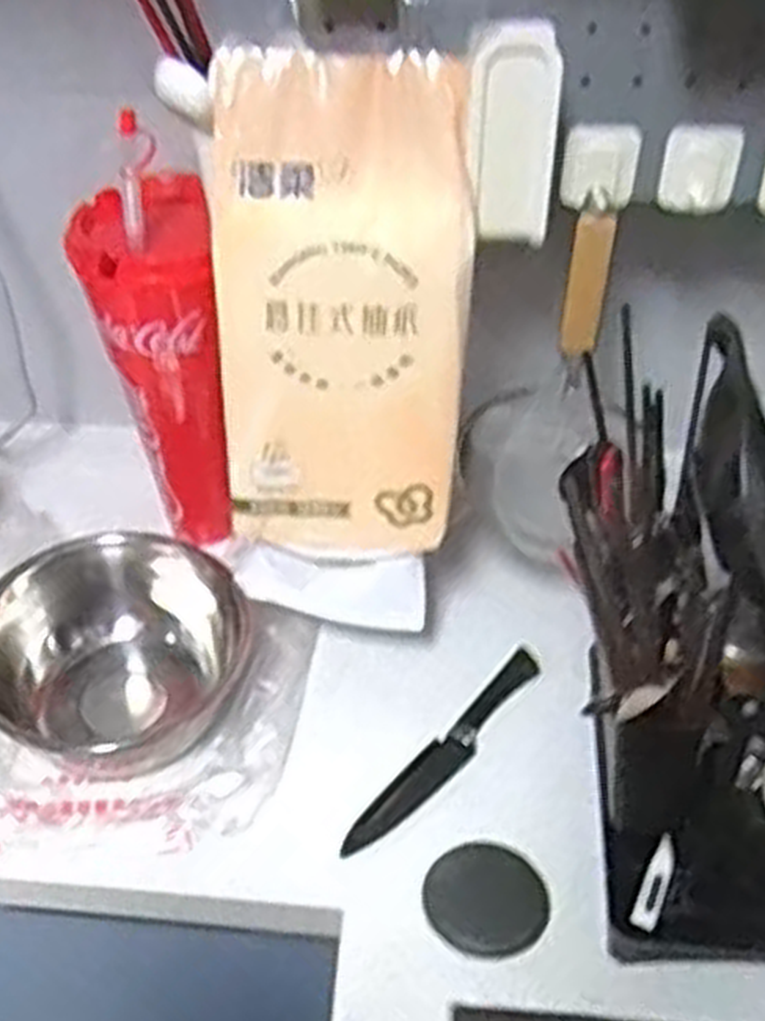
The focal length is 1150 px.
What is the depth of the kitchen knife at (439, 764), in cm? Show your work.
Edges: (536, 657), (348, 857)
Actual size across the view ≈ 20.6 cm
Size in pixels = √((536 - 348)² + (857 - 657)²) = 274 px
Depth = focal length · actual size / size in pixels = 1150 · 20.6 / 274 = 86.5 cm
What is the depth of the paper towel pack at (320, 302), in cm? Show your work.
Edges: (336, 54), (336, 556)
Actual size across the view ≈ 32.4 cm
Size in pixels = 556 - 54 = 502 px
Depth = focal length · actual size / size in pixels = 1150 · 32.4 / 502 = 74.2 cm
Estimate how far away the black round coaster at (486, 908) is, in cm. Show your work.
Edges: (421, 902), (550, 903)
Actual size across the view ≈ 8.6 cm
Size in pixels = √((550 - 421)² + (903 - 902)²) = 129 px
Depth = focal length · actual size / size in pixels = 1150 · 8.6 / 129 = 76.7 cm
